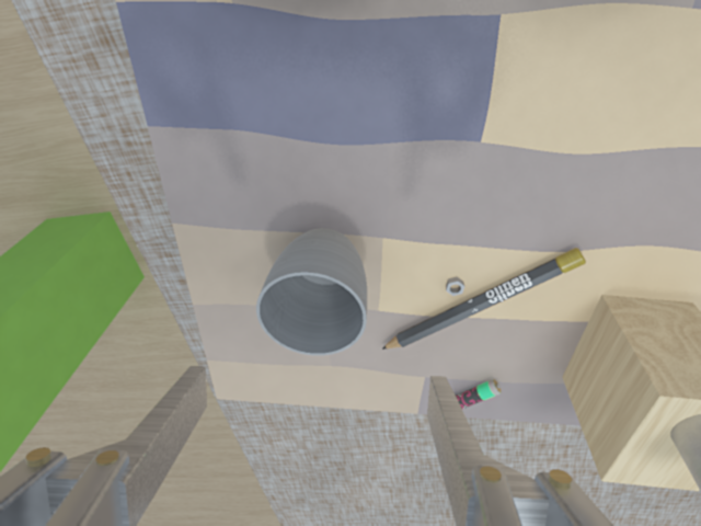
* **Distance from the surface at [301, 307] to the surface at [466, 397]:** 140mm
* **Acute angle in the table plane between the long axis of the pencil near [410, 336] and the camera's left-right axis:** 38 deg
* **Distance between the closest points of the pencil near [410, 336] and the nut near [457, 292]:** 7mm
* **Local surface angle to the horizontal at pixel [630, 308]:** 90 deg
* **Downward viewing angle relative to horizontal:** 54 deg
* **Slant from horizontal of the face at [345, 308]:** 81 deg
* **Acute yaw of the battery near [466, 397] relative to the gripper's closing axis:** 43 deg
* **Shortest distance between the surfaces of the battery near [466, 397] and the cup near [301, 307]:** 121mm
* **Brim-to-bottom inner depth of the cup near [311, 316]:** 49mm
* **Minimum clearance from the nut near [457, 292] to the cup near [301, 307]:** 51mm
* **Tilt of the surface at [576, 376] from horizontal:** 90 deg
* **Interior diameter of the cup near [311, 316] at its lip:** 51mm
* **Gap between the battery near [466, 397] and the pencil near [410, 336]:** 62mm
